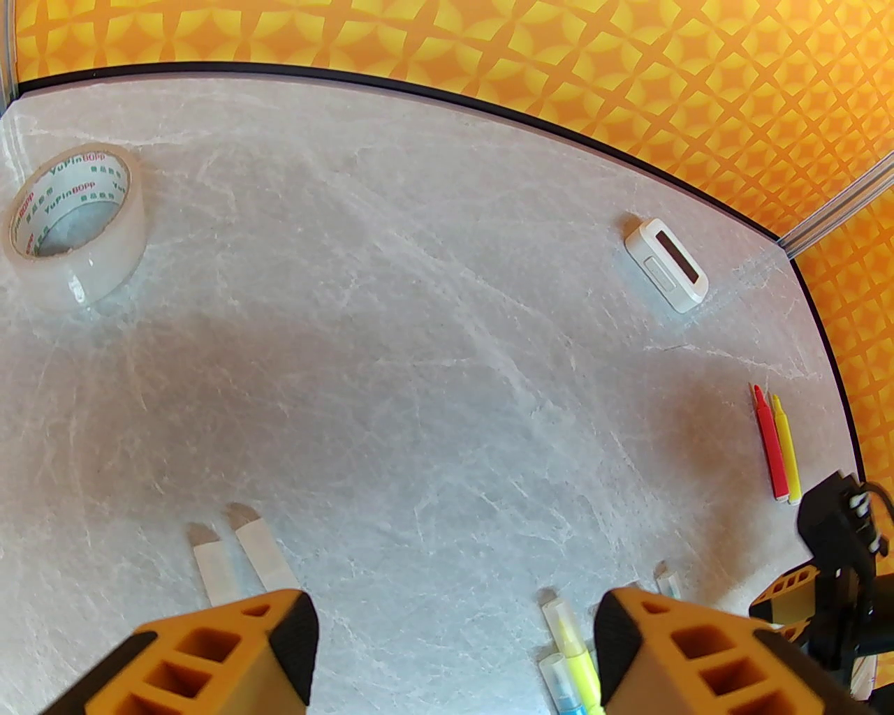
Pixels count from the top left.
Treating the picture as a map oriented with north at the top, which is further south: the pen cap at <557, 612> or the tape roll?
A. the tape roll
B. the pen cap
B. the pen cap
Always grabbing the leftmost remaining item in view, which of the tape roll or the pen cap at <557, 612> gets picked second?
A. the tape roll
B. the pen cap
B. the pen cap
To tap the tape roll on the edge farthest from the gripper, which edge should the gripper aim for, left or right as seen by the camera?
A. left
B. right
A. left
